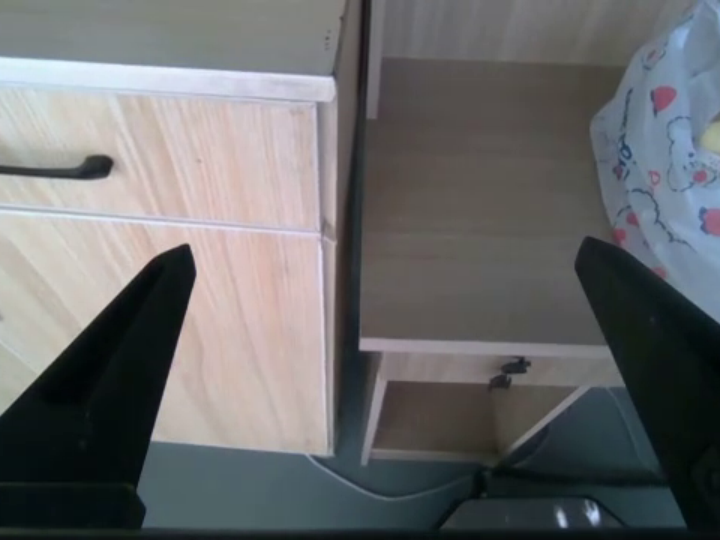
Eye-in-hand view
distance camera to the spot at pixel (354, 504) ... 104 centimeters
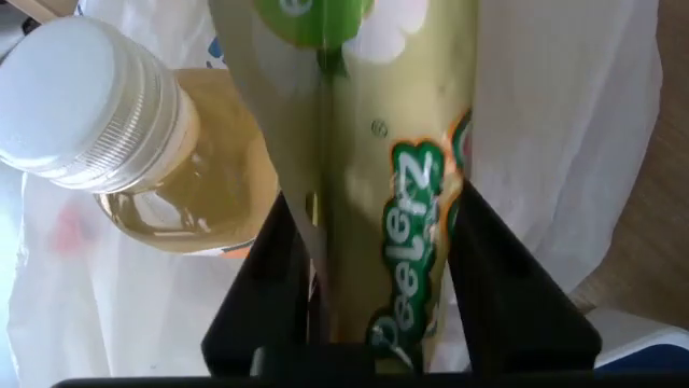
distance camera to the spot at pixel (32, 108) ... 7 centimeters
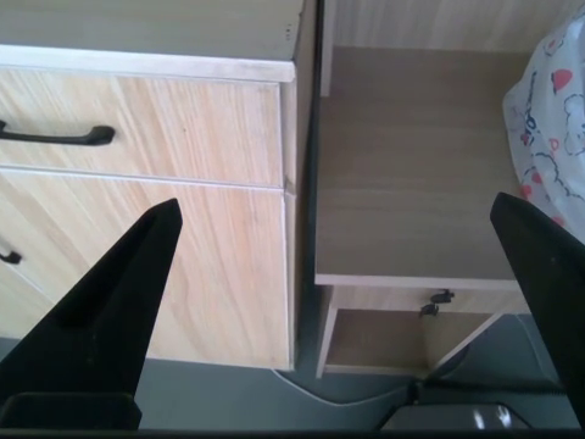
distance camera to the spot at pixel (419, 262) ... 50 centimeters
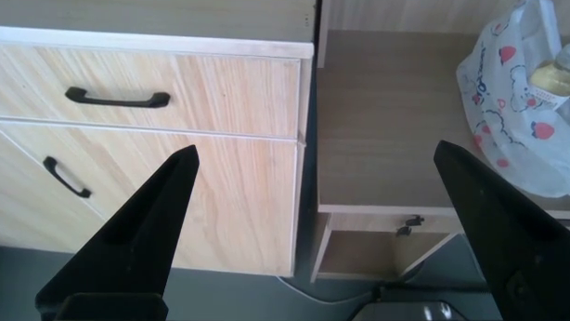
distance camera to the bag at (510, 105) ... 46 centimeters
